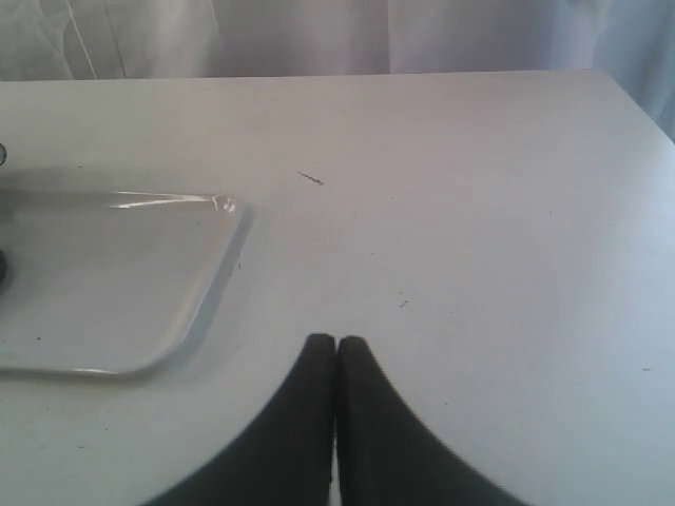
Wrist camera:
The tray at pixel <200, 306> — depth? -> 0.360 m
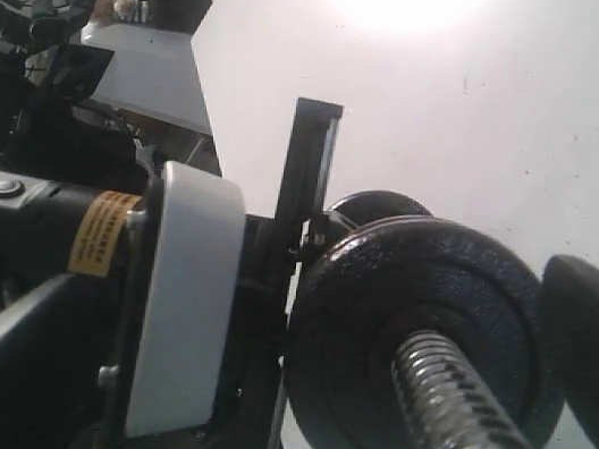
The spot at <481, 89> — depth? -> 0.294 m
